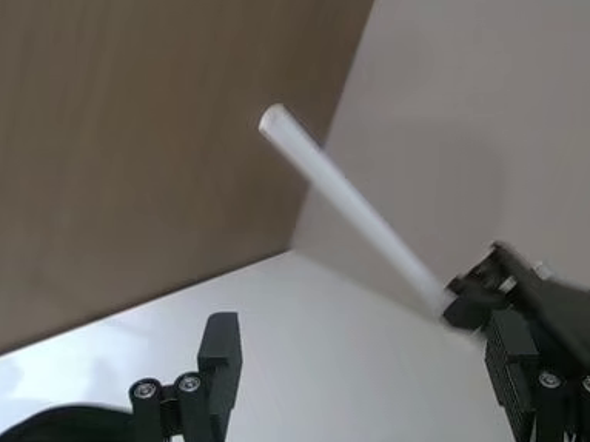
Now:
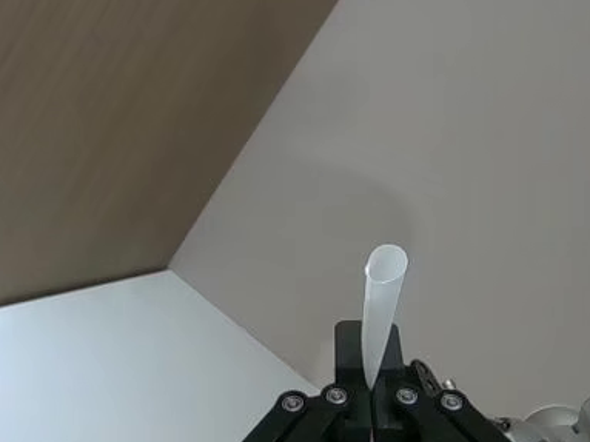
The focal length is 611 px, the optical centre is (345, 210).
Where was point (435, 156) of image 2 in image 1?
[507, 87]
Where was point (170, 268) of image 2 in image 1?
[292, 248]
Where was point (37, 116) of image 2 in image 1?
[149, 126]
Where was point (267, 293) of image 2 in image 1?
[380, 253]
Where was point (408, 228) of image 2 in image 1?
[497, 162]
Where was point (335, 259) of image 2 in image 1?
[435, 207]
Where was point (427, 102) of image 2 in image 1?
[488, 38]
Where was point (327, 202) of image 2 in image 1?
[416, 156]
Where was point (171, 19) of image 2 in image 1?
[237, 19]
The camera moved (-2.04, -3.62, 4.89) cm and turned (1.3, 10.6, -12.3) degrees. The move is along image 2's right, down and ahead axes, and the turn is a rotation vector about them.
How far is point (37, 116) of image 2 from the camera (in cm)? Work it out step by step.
Same point in image 1: (149, 126)
Lens distortion: small
Without the rotation = (149, 126) rotated by (-1.3, -10.6, 12.3) degrees = (40, 79)
Shift in y = 79 - 116 = -37 px
Pixels from centre = 79 - 210 = -131 px
Depth = (focal length · move down - pixels from centre · move ahead) / shift = (611 · (-3.62) - (-131) · 4.89) / (-37) = (-2211.82 - (-640.59)) / (-37) = -1571.23 / (-37) = 42.5 cm
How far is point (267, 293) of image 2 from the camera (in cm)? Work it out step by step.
Same point in image 1: (380, 253)
Lens distortion: small
Without the rotation = (380, 253) rotated by (-1.3, -10.6, 12.3) degrees = (256, 262)
Shift in y = 262 - 293 = -31 px
Pixels from centre = 262 - 210 = 52 px
Depth = (focal length · move down - pixels from centre · move ahead) / shift = (611 · (-3.62) - 52 · 4.89) / (-31) = (-2211.82 - 254.28) / (-31) = -2466.1 / (-31) = 79.6 cm
